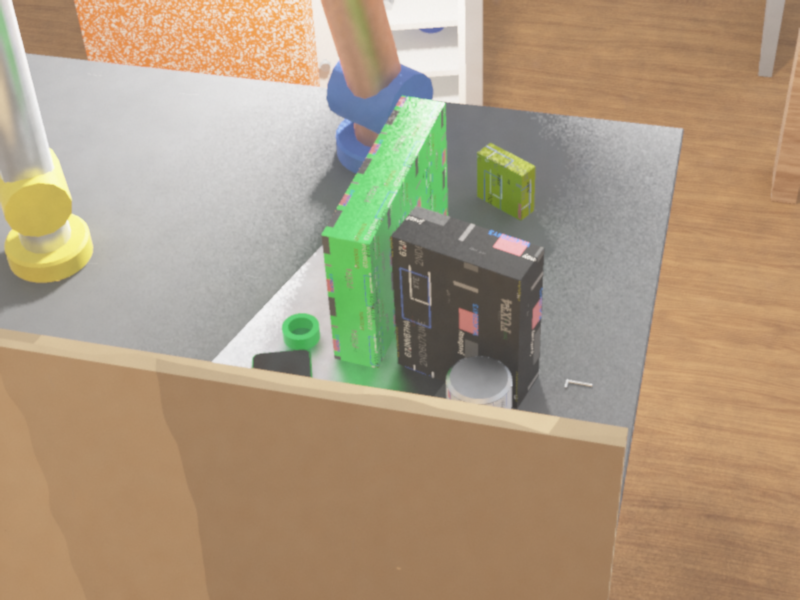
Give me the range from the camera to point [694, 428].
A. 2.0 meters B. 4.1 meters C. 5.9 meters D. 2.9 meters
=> D.
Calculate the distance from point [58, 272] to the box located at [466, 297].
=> 0.6 meters.
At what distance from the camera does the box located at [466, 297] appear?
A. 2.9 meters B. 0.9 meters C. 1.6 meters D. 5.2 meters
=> C.
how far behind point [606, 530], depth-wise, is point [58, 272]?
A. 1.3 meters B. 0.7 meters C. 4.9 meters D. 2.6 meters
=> B.
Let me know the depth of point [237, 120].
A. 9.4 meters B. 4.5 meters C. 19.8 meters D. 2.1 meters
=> D.
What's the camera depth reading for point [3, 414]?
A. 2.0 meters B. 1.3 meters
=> B.
